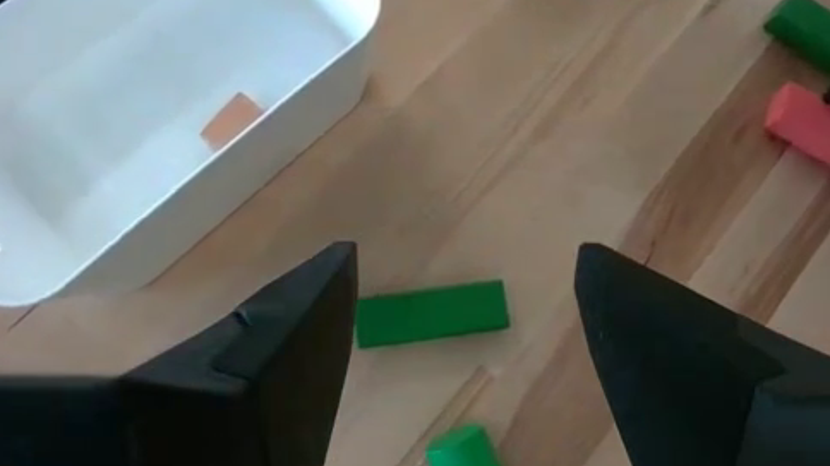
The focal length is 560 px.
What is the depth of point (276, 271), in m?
0.282
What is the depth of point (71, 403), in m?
0.034
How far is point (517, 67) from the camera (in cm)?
31.9
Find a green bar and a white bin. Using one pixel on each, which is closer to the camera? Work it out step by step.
Green bar: pixel (458, 309), depth ≈ 27.0 cm
White bin: pixel (54, 103), depth ≈ 29.7 cm
Comparison: 27.0 < 29.7
Closer to the camera: green bar
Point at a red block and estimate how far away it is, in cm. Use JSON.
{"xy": [811, 125], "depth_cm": 30.3}
